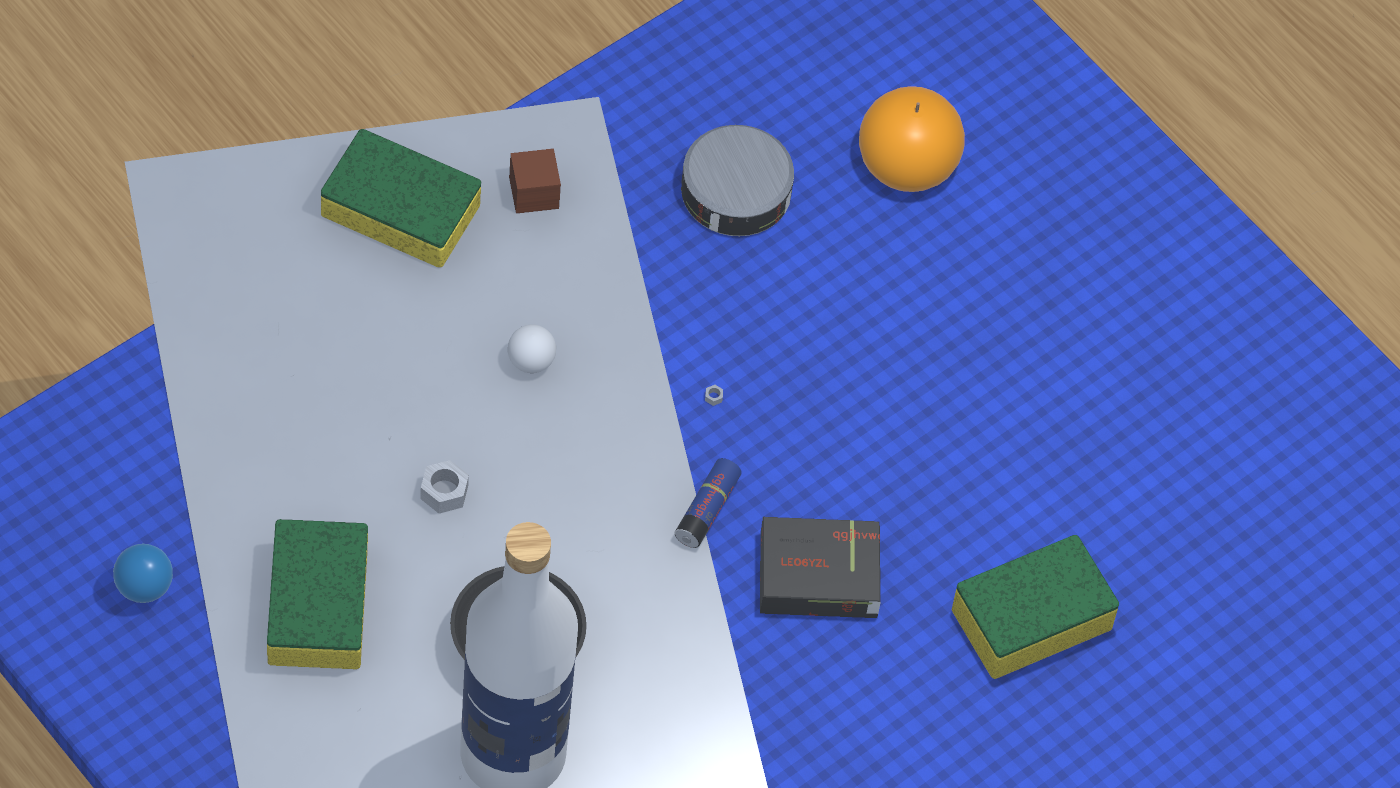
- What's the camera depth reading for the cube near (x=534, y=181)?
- roughly 12.1 ft
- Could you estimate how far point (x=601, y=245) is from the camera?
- roughly 12.2 ft
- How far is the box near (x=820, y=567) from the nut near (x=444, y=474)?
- roughly 0.9 ft
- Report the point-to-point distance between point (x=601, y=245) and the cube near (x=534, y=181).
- roughly 0.2 ft
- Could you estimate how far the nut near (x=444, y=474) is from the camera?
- roughly 11.8 ft
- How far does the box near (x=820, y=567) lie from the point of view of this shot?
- roughly 11.7 ft
